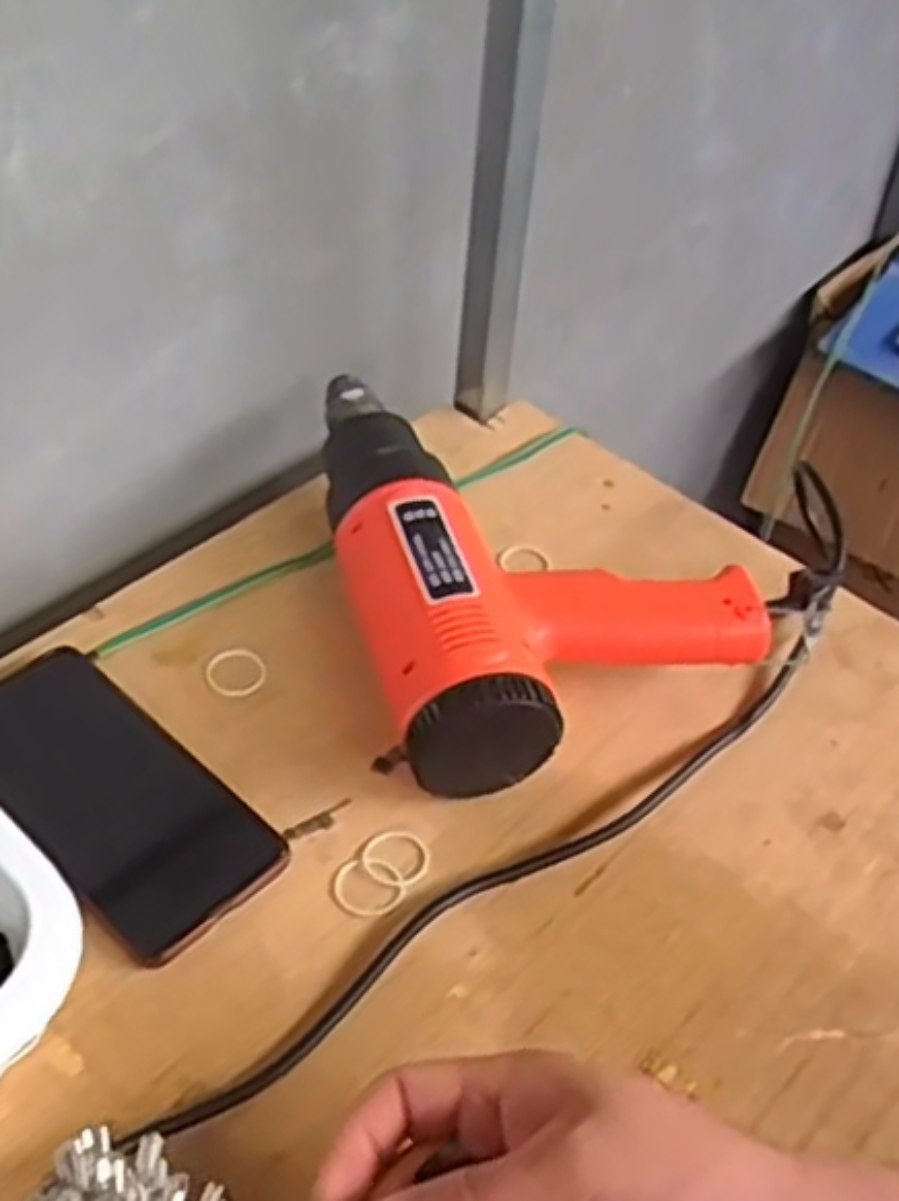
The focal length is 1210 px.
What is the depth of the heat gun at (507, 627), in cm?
62.8
